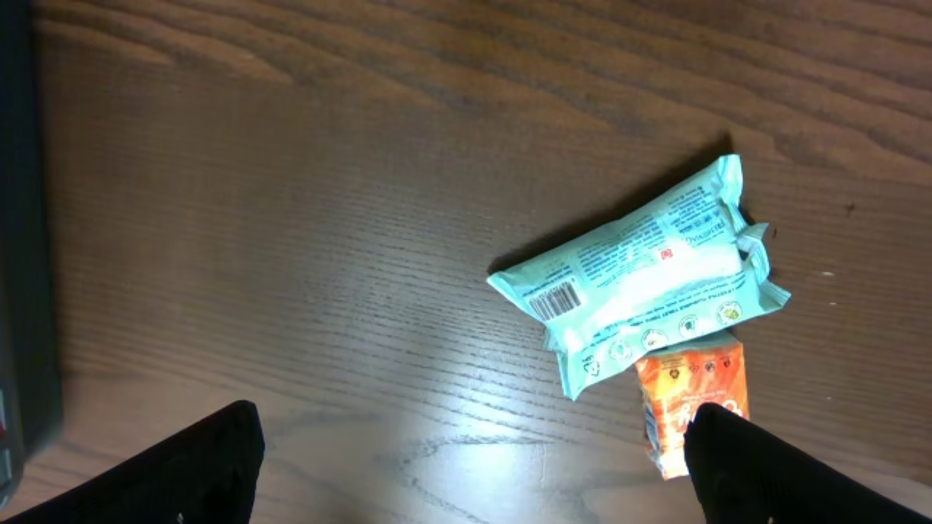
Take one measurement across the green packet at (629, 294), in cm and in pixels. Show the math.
Actual span ~ 12.3 cm
Opposite edges: (545, 338), (766, 224)
Span in the image = sqrt((766 - 545)**2 + (338 - 224)**2) = 249 px
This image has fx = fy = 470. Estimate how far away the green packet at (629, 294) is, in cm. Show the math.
Distance from the camera = focal length * actual span / span in the image = 470 * 12.3 / 249 = 23.2 cm
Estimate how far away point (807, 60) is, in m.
0.222
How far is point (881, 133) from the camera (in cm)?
22.9
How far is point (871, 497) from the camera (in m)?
0.059
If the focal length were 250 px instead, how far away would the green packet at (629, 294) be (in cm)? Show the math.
Distance from the camera = focal length * actual span / span in the image = 250 * 12.3 / 249 = 12.3 cm
